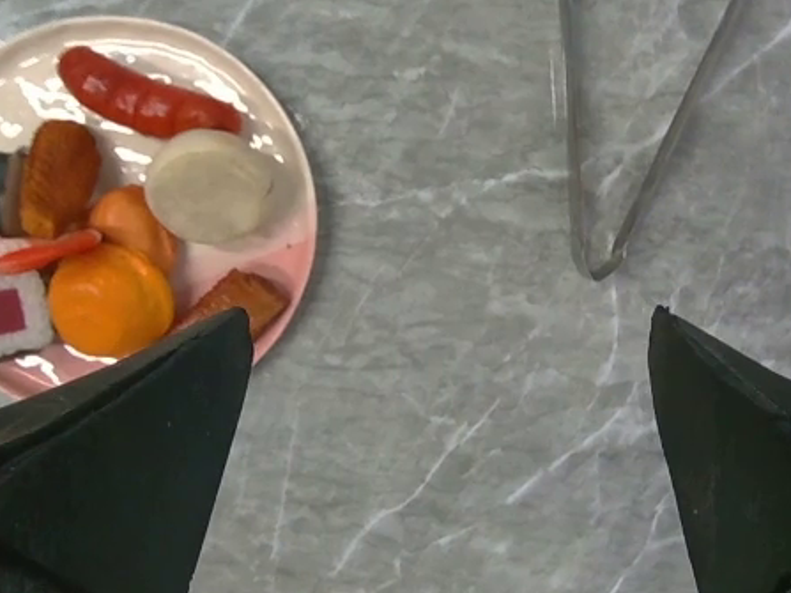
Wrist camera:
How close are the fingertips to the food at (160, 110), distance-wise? Close to 10.0 in.
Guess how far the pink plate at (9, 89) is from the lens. Around 14.1 in.
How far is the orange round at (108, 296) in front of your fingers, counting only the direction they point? Looks like 4.2 in.
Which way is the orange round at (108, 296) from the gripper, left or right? Left!
